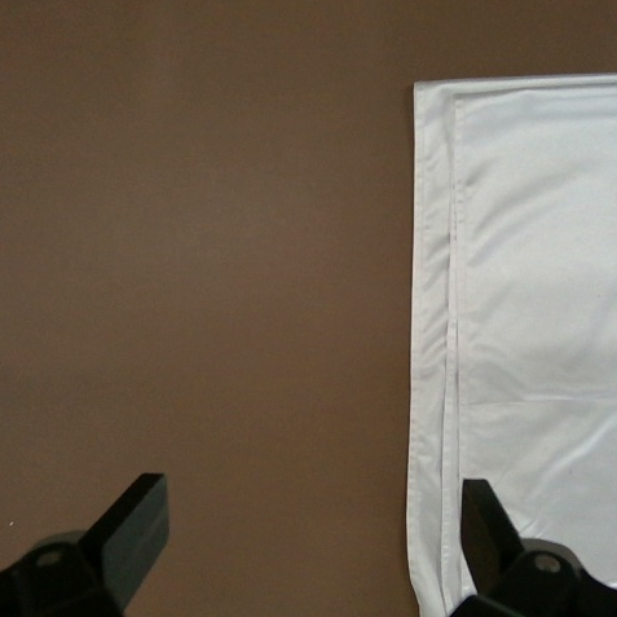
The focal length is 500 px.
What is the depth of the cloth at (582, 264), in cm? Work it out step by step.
Physical size ≈ 56.6 cm
Edge pixels: (582, 76), (582, 558)
Apparent size = 558 − 76 = 482 px
Distance from the camera = focal length × physical size / apparent size = 500 × 56.6 / 482 = 58.7 cm
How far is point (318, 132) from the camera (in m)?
0.576
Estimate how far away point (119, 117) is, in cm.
58.8
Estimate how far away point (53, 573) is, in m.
0.100
